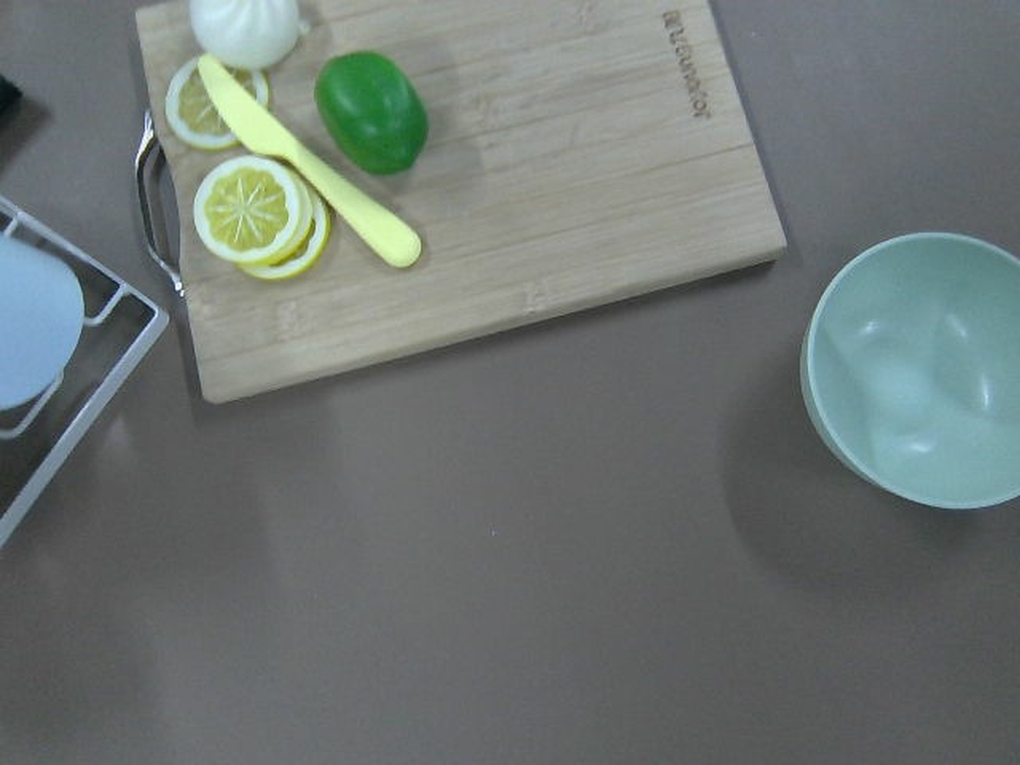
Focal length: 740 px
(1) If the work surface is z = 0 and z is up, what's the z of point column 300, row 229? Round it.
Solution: 0.03 m.
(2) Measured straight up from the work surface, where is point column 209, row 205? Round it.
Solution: 0.04 m.
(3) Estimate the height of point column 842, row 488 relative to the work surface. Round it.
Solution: 0.00 m.
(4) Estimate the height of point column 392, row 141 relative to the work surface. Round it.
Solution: 0.04 m.
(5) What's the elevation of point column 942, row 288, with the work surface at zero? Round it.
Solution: 0.02 m.
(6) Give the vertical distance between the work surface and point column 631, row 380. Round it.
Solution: 0.00 m.
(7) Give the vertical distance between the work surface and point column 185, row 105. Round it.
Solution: 0.02 m.
